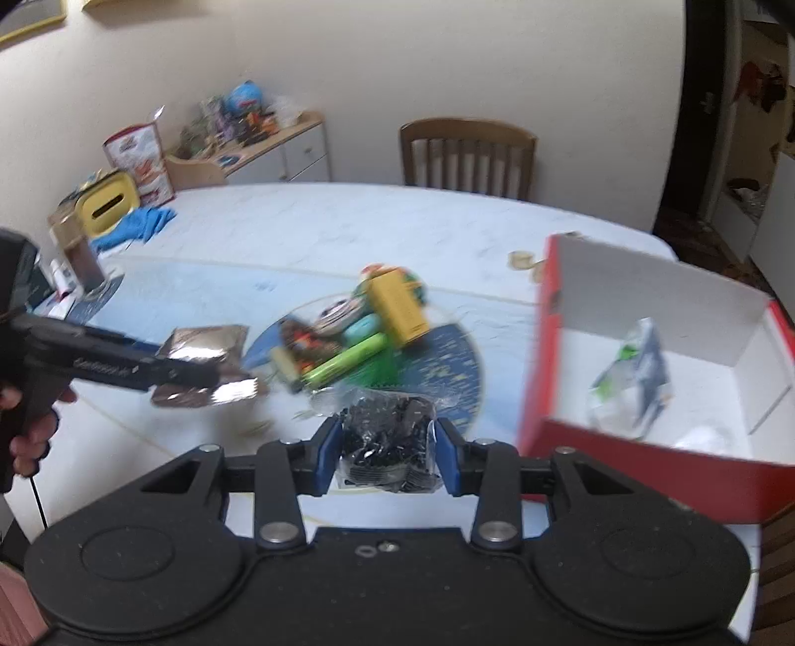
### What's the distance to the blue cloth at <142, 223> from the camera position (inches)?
25.5 in.

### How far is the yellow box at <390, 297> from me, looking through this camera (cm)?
35.5 cm.

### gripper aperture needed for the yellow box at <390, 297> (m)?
0.038 m.

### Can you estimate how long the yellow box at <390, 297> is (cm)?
7.1 cm.

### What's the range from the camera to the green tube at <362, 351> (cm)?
35.5 cm.

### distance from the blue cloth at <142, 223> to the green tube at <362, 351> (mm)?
648 mm.

